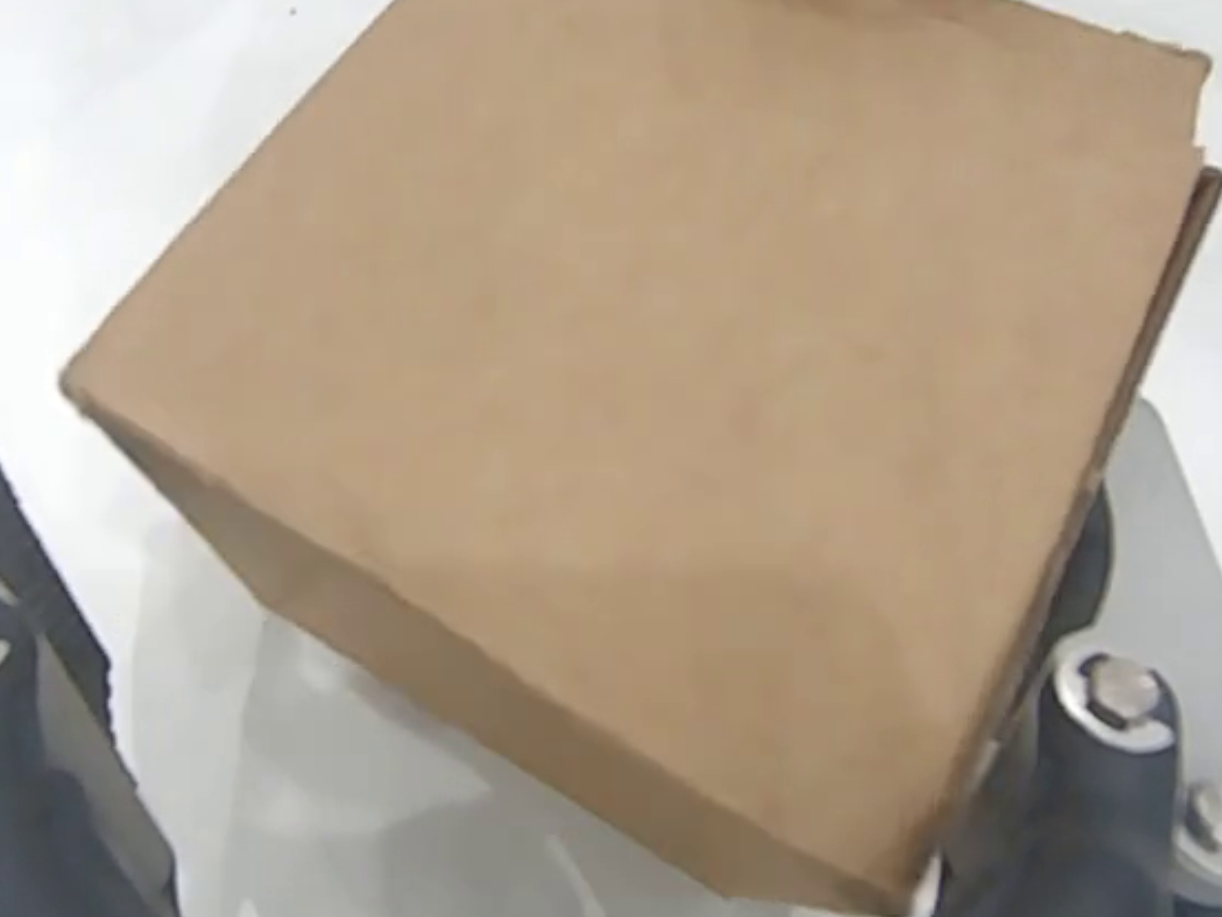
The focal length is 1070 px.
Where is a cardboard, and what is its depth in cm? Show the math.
Pixel: (660, 357)
Endpoints: (282, 125), (1075, 533)
Size in the image = √((1075 - 282)² + (533 - 125)²) = 892 px
Physical size ≈ 8.3 cm
Depth = focal length · physical size / size in the image = 1070 · 8.3 / 892 = 10.0 cm
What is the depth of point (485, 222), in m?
0.101
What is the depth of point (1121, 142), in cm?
10.5
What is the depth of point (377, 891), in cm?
14.5
